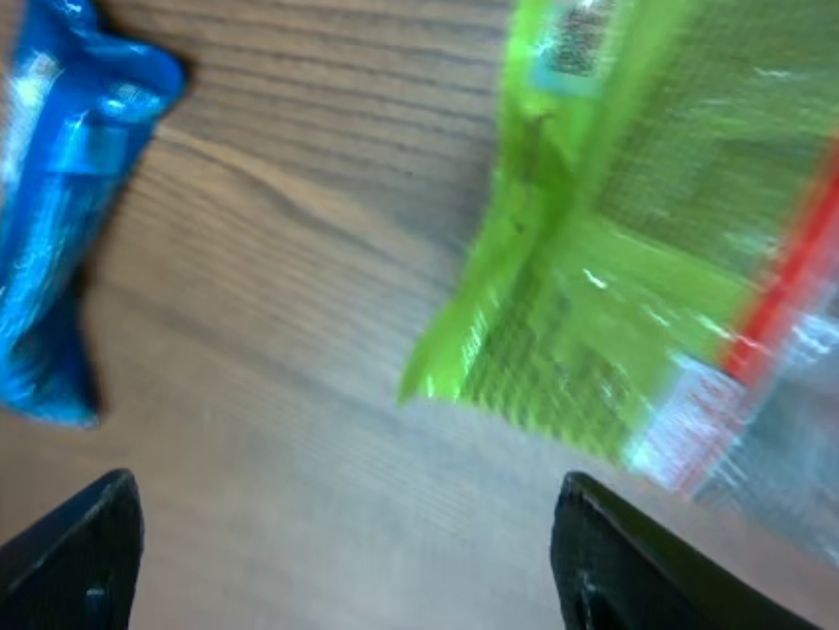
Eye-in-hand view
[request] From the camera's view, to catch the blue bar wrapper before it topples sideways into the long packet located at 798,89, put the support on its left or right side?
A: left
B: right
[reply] B
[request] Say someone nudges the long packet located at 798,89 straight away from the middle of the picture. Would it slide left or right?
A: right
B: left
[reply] A
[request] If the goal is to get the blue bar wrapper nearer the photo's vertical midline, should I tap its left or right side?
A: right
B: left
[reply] B
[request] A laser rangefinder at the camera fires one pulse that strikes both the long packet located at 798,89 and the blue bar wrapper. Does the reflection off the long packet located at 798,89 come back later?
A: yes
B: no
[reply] B
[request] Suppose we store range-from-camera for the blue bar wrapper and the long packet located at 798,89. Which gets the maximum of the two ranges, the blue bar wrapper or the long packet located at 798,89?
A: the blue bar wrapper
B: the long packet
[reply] A
